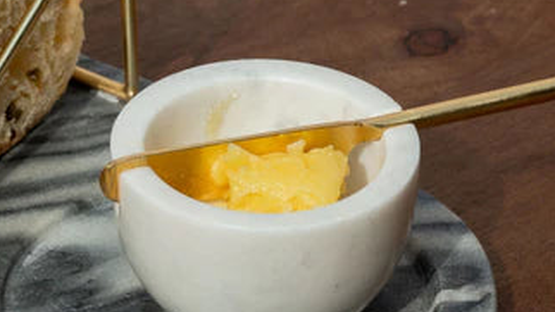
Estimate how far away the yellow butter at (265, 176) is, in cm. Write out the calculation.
Edge pixels: (183, 191), (345, 179)
Actual size ≈ 4.5 cm
Size in the image = sqrt((345 - 183)^2 + (191 - 179)^2) = 162 px
Focal length ≈ 2200 px
Distance from the camera = focal length * actual size / size in the image = 2200 * 4.5 / 162 = 61.1 cm
